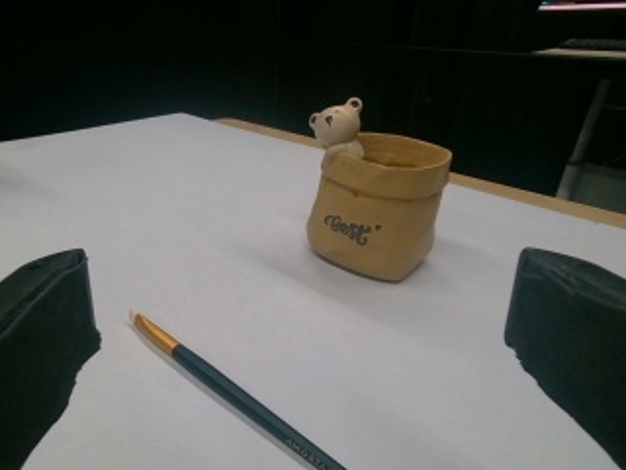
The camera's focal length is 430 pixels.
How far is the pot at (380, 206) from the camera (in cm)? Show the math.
Actual span ≈ 7.4 cm
Edge pixels: (321, 177), (439, 207)
Apparent span = sqrt((439 - 321)^2 + (207 - 177)^2) = 122 px
Distance = focal length * actual span / apparent span = 430 * 7.4 / 122 = 26.1 cm
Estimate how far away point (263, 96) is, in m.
1.563
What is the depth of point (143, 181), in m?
0.436
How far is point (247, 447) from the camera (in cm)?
16.5
